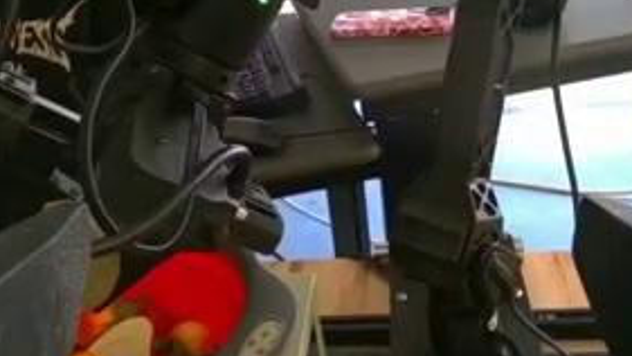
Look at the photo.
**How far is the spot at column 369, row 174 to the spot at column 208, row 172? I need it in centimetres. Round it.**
Straight line: 59 cm.

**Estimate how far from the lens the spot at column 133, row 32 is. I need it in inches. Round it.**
Estimated at 13 in.

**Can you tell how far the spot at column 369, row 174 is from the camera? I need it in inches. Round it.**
I'd say 36 in.

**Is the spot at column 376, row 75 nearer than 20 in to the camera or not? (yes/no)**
No

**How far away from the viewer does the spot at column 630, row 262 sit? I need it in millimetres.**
Depth: 96 mm.

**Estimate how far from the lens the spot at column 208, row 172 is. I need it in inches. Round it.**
Estimated at 13 in.

